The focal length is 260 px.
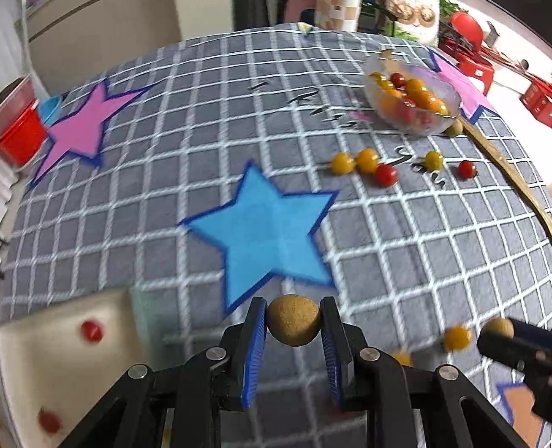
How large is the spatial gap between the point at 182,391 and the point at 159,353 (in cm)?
12.9

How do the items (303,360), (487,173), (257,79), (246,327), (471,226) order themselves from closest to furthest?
1. (246,327)
2. (303,360)
3. (471,226)
4. (487,173)
5. (257,79)

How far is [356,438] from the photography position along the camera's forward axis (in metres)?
0.131

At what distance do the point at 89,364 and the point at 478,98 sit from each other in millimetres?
618

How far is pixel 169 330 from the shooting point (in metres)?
0.170

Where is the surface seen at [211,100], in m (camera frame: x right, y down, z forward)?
(-0.080, -0.151, 0.286)

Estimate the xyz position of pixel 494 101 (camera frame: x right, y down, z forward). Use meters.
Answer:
(1.422, -0.851, 1.123)

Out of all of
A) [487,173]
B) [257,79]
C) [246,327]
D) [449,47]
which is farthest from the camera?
[449,47]

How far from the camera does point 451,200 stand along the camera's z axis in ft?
0.717

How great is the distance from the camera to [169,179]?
0.231 m

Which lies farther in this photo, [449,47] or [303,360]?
[449,47]

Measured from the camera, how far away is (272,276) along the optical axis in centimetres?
18.9

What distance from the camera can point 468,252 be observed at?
194 mm

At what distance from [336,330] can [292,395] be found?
0.098 m

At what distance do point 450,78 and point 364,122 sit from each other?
25.8 centimetres

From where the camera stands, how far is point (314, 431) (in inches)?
5.36

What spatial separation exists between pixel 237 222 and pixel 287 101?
0.537 feet

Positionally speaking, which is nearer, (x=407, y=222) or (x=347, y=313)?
(x=347, y=313)

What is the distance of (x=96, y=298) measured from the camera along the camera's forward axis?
154 mm

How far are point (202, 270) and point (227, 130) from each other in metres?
0.149

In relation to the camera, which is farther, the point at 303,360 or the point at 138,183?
the point at 138,183

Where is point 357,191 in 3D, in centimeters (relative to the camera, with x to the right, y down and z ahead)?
(7.2, -3.0, 22.2)

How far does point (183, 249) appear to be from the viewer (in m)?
0.200
